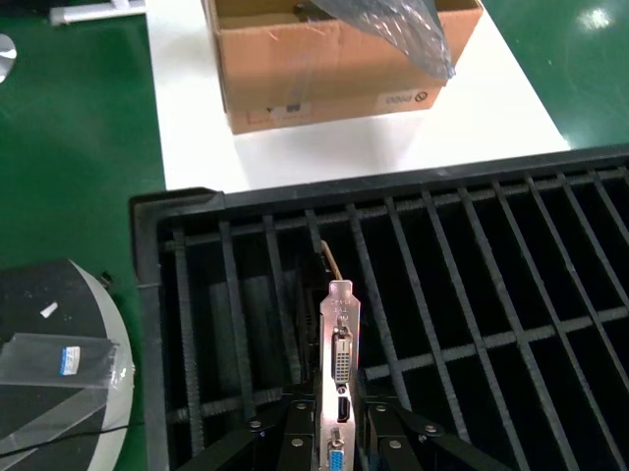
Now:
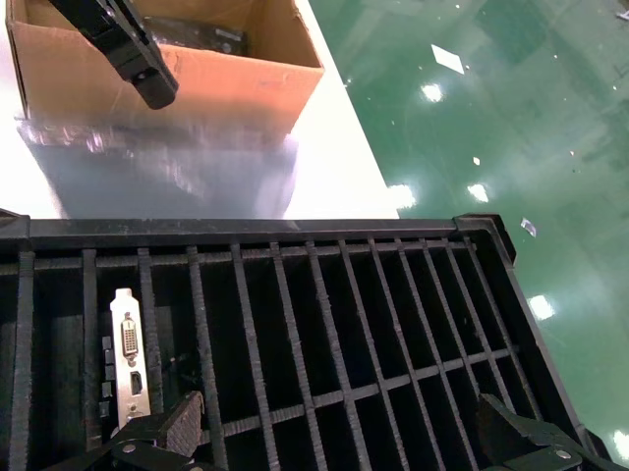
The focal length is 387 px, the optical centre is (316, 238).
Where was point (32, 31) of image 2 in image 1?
[232, 35]
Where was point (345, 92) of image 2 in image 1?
[498, 33]
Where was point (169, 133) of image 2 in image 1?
[333, 105]
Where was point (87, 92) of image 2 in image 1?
[269, 79]
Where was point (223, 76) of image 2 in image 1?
[381, 38]
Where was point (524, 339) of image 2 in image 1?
out of view
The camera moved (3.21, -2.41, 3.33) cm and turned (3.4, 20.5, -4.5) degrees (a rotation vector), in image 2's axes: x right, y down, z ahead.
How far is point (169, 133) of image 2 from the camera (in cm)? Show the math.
Same point in image 1: (333, 105)
Lens distortion: small
Corrected for the turn = (333, 105) rotated by (-3.4, -20.5, 4.5) degrees = (202, 121)
Parallax in x = 202 - 169 = 33 px
Pixels from centre = 202 - 316 = -114 px
Depth = (focal length · move right - pixels from centre · move ahead) / parallax = (387 · 3.21 - (-114) · 3.33) / 33 = (1242.27 - (-379.62)) / 33 = 1621.89 / 33 = 49.1 cm
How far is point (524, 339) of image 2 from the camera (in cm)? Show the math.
Same point in image 1: out of view, so can't triangulate
Depth by eye ≈ 47.1 cm
